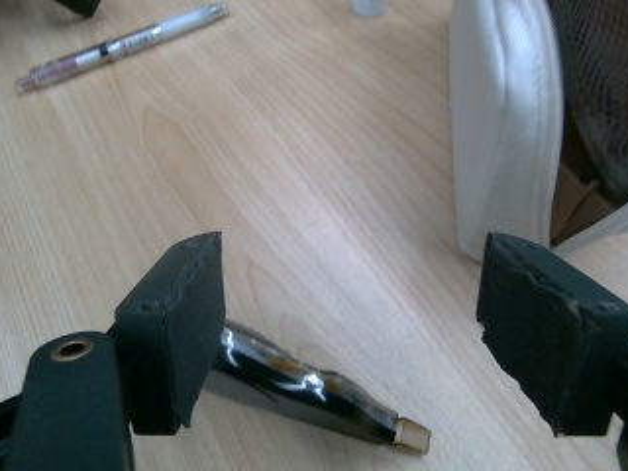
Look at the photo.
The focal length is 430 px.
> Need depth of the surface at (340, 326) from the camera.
I'd say 183 millimeters.
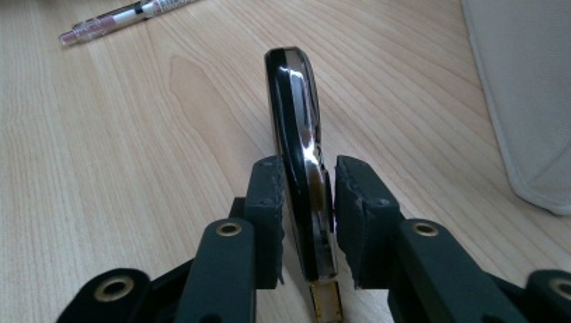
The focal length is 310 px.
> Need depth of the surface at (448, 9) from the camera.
I'd say 206 millimeters.
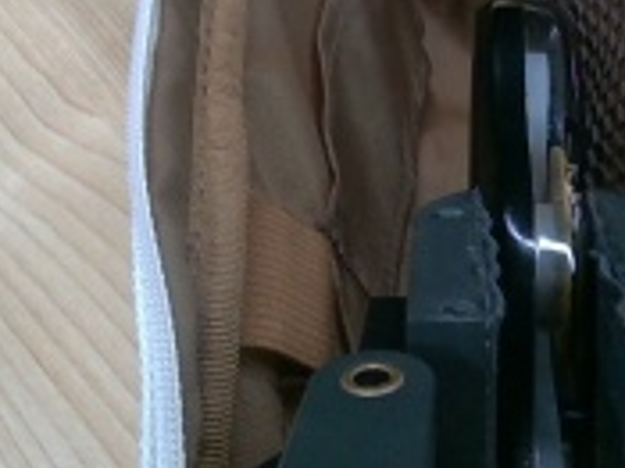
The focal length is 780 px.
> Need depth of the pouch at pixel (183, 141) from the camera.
I'd say 111 millimeters.
